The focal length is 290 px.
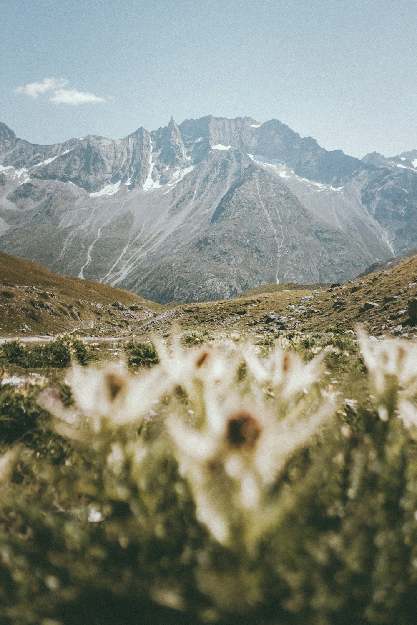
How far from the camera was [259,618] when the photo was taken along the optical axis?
1.78 meters

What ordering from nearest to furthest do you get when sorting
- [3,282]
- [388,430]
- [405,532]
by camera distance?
[405,532] → [388,430] → [3,282]

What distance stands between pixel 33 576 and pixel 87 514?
583mm

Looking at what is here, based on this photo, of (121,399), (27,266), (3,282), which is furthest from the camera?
(27,266)

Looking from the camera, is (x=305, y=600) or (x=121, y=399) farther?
(x=121, y=399)

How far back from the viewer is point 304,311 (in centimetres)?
3097

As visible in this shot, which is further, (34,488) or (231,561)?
(34,488)

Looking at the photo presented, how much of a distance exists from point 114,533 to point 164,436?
1099 mm

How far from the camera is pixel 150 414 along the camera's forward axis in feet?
16.4

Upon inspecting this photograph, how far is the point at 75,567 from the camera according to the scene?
2031 mm

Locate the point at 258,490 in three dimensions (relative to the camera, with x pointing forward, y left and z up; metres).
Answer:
(2.25, -0.39, -1.39)

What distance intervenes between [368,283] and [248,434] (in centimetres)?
3655

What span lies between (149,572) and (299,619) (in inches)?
40.1

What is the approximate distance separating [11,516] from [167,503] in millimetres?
1505

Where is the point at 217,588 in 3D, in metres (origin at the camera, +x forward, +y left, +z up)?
(1.80, -0.06, -1.72)

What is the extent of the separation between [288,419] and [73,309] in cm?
5071

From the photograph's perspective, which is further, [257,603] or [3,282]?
[3,282]

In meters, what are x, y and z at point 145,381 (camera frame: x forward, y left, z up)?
(4.41, 0.96, -1.06)

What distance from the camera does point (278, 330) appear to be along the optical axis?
24.5 m

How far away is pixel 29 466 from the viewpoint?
3361 mm

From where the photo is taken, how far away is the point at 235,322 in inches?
1362

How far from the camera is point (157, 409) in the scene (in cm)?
526

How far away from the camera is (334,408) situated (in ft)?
15.7
